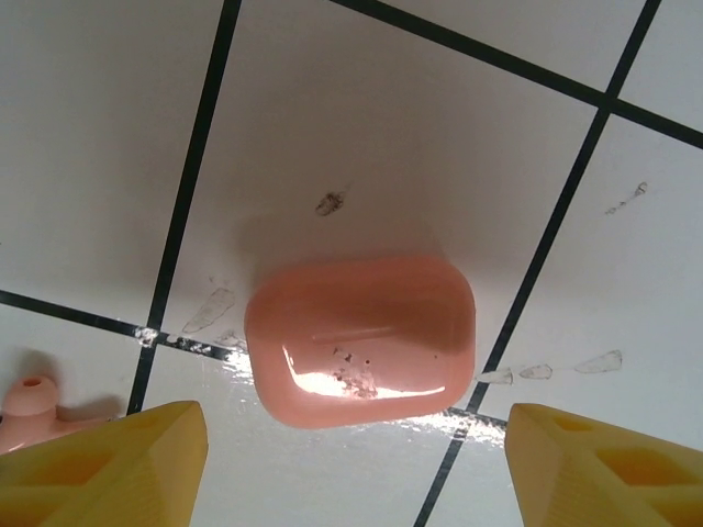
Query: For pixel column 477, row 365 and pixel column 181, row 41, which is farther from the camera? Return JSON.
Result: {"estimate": "pixel column 477, row 365"}
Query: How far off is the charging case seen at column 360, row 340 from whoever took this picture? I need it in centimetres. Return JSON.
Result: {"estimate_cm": 11.0}
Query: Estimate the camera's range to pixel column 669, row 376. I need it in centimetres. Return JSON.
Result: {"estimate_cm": 14.0}
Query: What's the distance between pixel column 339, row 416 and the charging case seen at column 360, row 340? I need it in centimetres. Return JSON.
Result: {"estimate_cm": 2.1}
